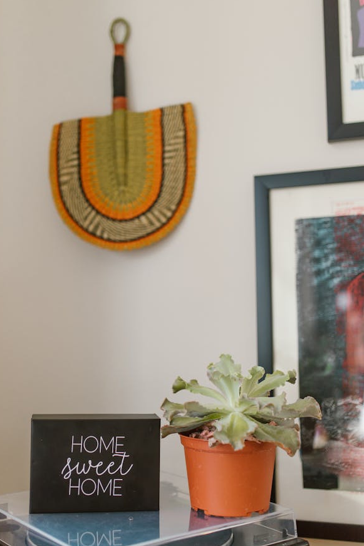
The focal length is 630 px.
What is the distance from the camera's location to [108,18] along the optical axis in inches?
47.5

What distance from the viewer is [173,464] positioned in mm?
1101

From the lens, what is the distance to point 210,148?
3.69ft

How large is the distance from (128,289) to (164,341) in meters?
0.12

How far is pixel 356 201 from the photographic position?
1026mm

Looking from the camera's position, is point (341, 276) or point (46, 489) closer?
point (46, 489)

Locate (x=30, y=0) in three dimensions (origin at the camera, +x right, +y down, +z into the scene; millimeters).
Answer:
(-301, -540, 1258)

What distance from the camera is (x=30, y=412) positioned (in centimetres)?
119

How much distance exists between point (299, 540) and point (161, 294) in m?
0.50

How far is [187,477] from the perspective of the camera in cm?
89

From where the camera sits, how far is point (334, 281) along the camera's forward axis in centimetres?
103

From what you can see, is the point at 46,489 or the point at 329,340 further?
the point at 329,340

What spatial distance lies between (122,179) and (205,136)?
0.17 meters

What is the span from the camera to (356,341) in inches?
39.8

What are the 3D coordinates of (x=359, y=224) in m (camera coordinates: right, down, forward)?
(0.28, -0.08, 1.02)

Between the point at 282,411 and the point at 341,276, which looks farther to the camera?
the point at 341,276

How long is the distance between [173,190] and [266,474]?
0.53 meters

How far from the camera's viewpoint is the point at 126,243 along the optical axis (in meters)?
1.13

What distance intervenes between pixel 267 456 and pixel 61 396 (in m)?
0.51

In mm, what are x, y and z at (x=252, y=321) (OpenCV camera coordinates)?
(119, 82, 1076)

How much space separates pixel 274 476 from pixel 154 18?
2.75 feet
